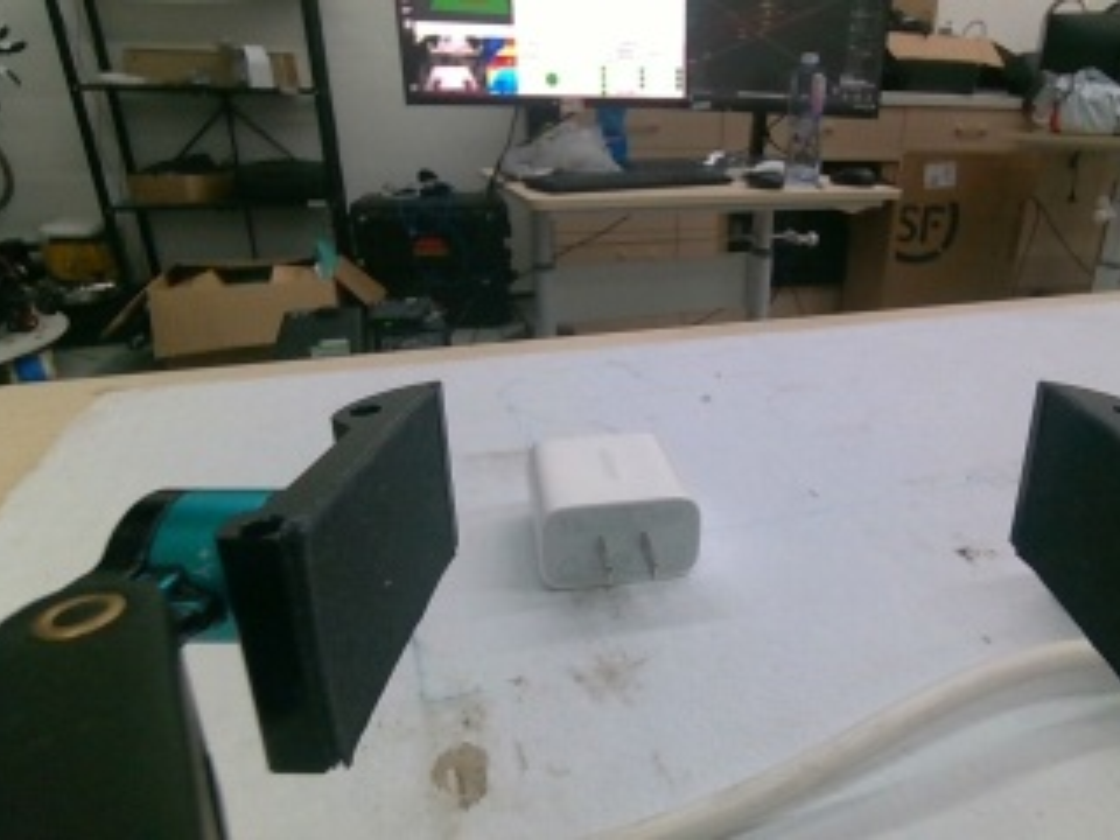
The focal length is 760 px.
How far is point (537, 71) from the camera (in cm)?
156.6
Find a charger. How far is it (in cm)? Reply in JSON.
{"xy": [614, 509], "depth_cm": 21.4}
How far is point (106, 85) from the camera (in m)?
2.49
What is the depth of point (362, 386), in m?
0.37
